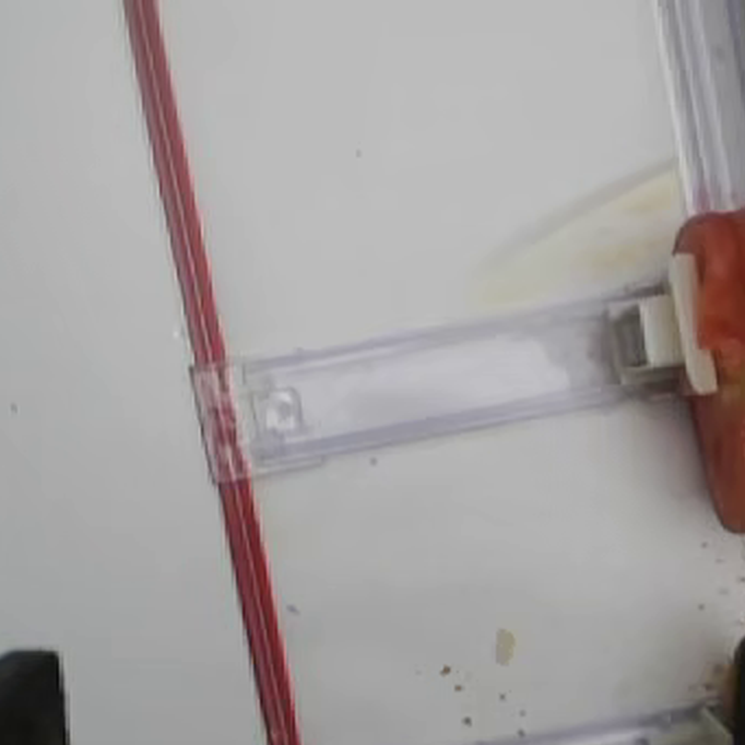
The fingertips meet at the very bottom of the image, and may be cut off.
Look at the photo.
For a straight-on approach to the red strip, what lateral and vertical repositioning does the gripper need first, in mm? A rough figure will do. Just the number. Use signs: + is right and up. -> -74, 63
